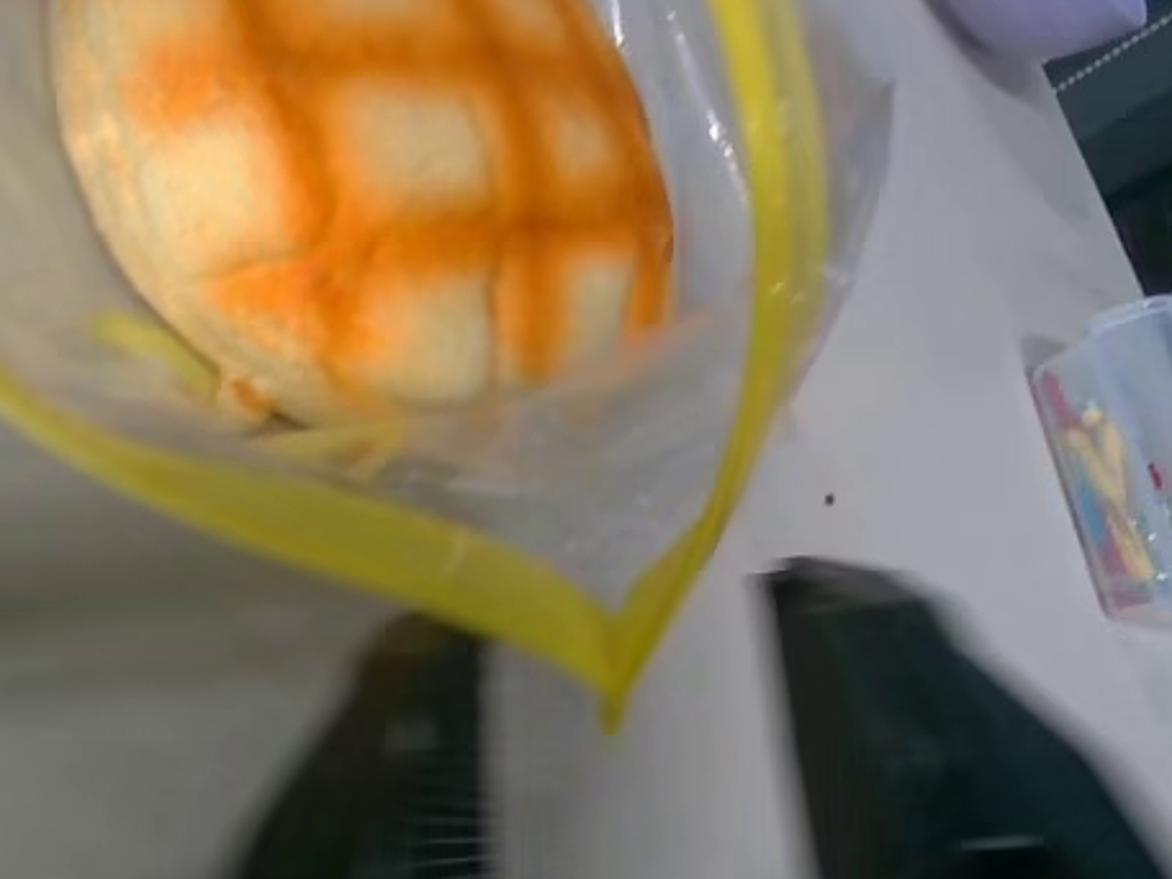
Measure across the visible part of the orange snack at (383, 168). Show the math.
Actual size: about 7.6 cm
Edge pixels: (75, 168), (656, 168)
Size in the image = 656 - 75 = 581 px
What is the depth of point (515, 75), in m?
0.122
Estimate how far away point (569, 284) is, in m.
0.128
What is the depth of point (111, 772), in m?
0.103
